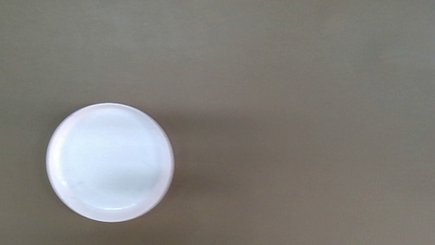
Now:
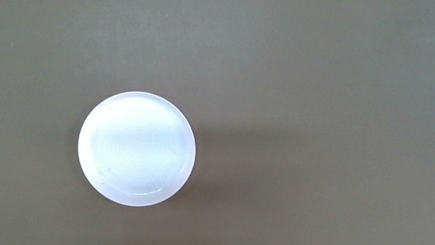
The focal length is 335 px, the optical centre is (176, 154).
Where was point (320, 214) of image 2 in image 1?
[295, 228]
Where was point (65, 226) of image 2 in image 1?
[32, 242]
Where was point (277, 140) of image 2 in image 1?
[256, 154]
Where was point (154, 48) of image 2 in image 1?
[131, 57]
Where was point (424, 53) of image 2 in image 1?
[398, 73]
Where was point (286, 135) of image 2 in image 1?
[264, 150]
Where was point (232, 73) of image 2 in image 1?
[212, 86]
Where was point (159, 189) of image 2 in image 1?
[134, 203]
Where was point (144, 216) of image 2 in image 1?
[117, 231]
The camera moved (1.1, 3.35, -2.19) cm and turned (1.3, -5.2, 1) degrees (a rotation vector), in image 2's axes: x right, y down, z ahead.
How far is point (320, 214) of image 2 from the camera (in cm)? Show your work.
Match in image 1: (295, 228)
Lens distortion: small
Without the rotation = (295, 228) rotated by (-1.3, 5.2, -1) degrees = (333, 237)
Disparity in y = 237 - 214 = 23 px
Pixels from centre = 237 - 154 = 83 px
Depth = (focal length · move down - pixels from centre · move ahead) / disparity = (335 · 3.35 - 83 · (-2.19)) / 23 = (1122.25 - (-181.77)) / 23 = 1304.02 / 23 = 56.7 cm
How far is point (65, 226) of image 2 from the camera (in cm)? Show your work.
Match in image 1: (32, 242)
Lens distortion: small
Without the rotation = (32, 242) rotated by (-1.3, 5.2, -1) degrees = (68, 249)
Disparity in y = 249 - 226 = 23 px
Pixels from centre = 249 - 154 = 95 px
Depth = (focal length · move down - pixels from centre · move ahead) / disparity = (335 · 3.35 - 95 · (-2.19)) / 23 = (1122.25 - (-208.05)) / 23 = 1330.3 / 23 = 57.8 cm
